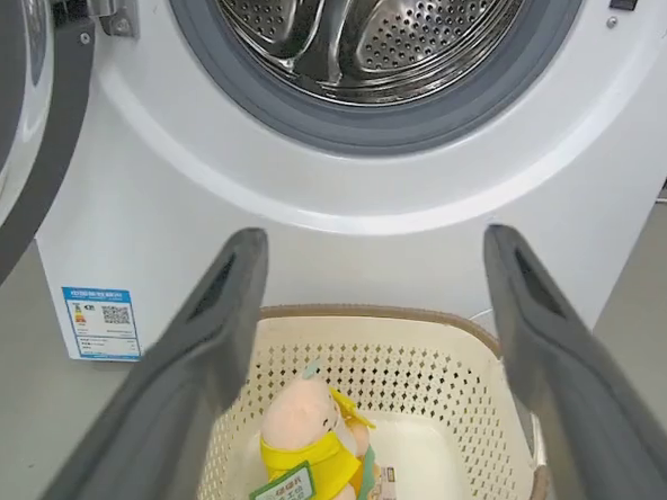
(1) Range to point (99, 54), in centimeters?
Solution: 45.3cm.
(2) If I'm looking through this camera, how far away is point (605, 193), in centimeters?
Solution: 51.1cm.
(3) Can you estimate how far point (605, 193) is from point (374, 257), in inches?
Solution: 9.4in.
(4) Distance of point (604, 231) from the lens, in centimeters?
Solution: 53.9cm.
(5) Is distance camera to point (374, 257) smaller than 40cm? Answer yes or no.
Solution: No.
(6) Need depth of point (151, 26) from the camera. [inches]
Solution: 17.5in.
